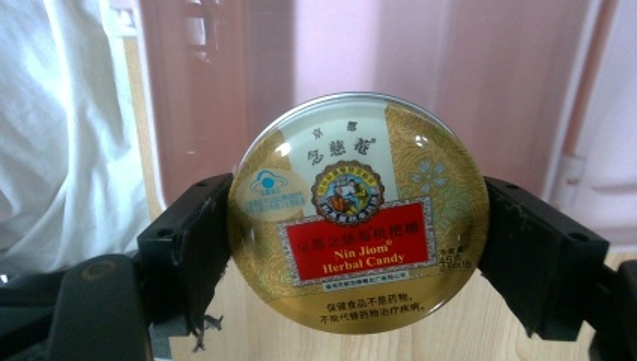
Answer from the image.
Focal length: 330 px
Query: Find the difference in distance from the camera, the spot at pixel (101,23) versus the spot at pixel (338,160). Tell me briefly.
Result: Approximately 15.5 cm.
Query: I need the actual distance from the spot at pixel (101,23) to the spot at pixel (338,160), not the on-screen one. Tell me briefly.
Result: 24.8 cm or so.
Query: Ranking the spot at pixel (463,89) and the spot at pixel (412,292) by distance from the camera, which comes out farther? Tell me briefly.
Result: It would be the spot at pixel (463,89).
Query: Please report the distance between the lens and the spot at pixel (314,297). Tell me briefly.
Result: About 9.0 cm.
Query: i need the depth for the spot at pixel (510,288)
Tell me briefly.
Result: Looks like 8.0 cm.
